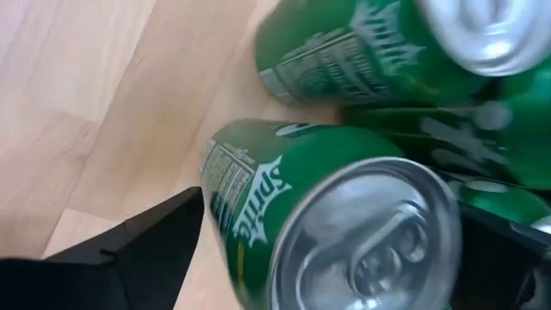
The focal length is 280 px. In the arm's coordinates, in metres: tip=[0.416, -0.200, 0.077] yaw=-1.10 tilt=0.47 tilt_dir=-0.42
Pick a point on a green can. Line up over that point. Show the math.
Green can: pixel (344, 207)
Going straight down, the gripper lands at: (298, 202)
Gap right in the picture ≈ -0.008 m, after correcting for the viewing angle (in raw pixels, the point is right of the landing spot)
Gap up in the picture ≈ 0.009 m
Picture right, in the arm's axes = (cos(yaw), sin(yaw)) = (cos(-1.10), sin(-1.10)) = (0.454, -0.891)
Picture up, in the arm's axes = (-sin(yaw), cos(yaw)) = (0.891, 0.454)
Move = gap right × picture right + gap up × picture up = -0.008 × (0.454, -0.891) + 0.009 × (0.891, 0.454) = (0.004, 0.011) m
Goal = tip + move = (0.416, -0.200) + (0.004, 0.011) = (0.420, -0.189) m
Distance to move = √(0.004² + 0.011²) = 0.012 m
Lined up to begin with (within 0.02 m)? 0.012 < 0.02, so yes
